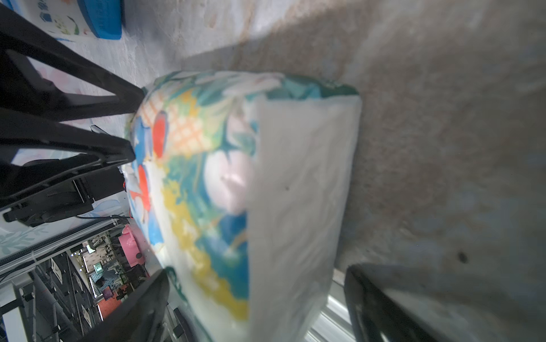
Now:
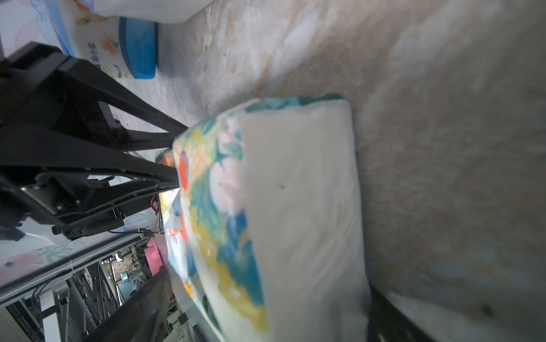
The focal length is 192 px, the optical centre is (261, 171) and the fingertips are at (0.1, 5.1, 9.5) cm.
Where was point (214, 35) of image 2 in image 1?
out of view
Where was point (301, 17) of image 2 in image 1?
out of view
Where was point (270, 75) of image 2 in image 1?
[253, 27]
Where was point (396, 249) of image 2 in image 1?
[380, 207]
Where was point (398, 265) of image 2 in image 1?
[381, 224]
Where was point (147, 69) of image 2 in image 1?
[112, 27]
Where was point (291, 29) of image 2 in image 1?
out of view
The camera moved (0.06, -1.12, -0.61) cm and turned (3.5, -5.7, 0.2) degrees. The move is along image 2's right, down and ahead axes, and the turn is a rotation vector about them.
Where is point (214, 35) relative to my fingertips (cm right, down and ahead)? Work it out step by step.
In image 1: out of view, so can't triangulate
Depth by eye: about 12.4 cm
Right of the camera: about -3.0 cm
Down from the camera: about -8.2 cm
From the fingertips = (right, down, depth) - fingertips = (-3.0, -8.2, 12.4) - (0.1, 5.1, 9.5) = (-3.1, -13.3, 2.9) cm
Between the fingers? no
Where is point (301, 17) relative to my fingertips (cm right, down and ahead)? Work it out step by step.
In image 1: out of view, so can't triangulate
Depth by eye: about 7.9 cm
Right of the camera: about 1.7 cm
Down from the camera: about -5.9 cm
From the fingertips = (right, down, depth) - fingertips = (1.7, -5.9, 7.9) - (0.1, 5.1, 9.5) = (1.6, -11.0, -1.6) cm
Between the fingers? no
